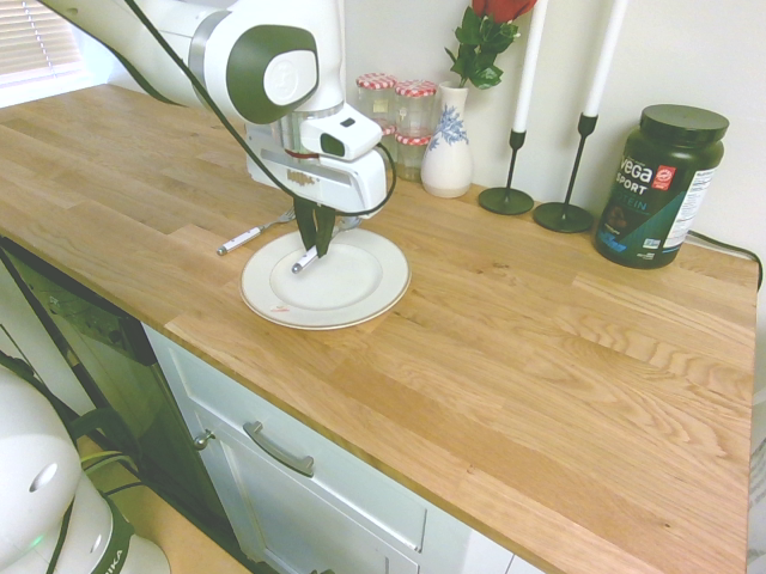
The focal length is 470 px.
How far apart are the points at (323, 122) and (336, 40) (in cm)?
8.2
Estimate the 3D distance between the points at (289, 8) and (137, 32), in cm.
13.8
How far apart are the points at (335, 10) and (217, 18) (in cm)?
12.3
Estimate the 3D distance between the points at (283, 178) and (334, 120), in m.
0.124
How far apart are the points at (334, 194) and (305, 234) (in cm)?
10.5
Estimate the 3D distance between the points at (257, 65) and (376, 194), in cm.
20.3
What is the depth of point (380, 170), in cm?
55.6
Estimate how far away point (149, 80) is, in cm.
45.9
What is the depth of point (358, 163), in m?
0.529
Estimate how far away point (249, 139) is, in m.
0.603
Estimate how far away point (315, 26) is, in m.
0.458
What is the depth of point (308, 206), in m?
0.631
